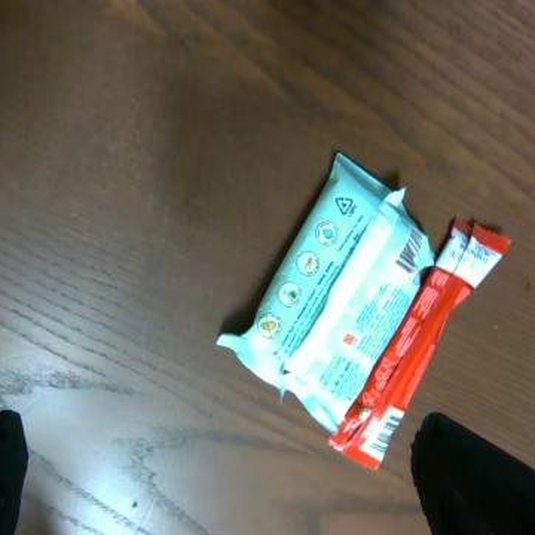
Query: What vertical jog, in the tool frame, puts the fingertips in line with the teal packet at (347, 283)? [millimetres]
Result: You'd move 46 millimetres down.
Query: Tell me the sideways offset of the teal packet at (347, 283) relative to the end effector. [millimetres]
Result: Probably 69 millimetres to the right.
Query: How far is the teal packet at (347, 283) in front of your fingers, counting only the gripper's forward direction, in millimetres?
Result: Around 153 millimetres forward.
